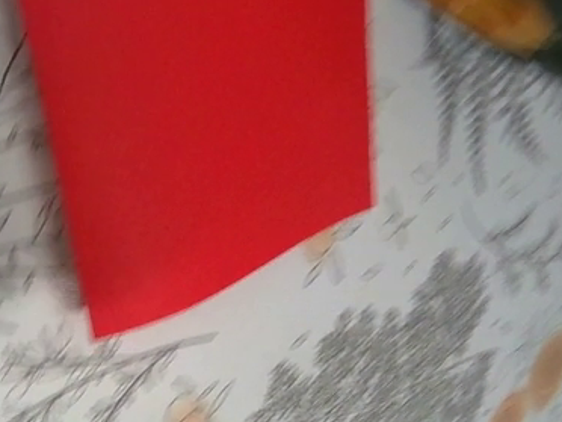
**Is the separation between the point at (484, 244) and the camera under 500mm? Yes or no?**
yes

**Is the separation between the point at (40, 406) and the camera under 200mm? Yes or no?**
yes

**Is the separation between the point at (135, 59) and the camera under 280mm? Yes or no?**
yes

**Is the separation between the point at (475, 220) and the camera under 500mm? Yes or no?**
yes

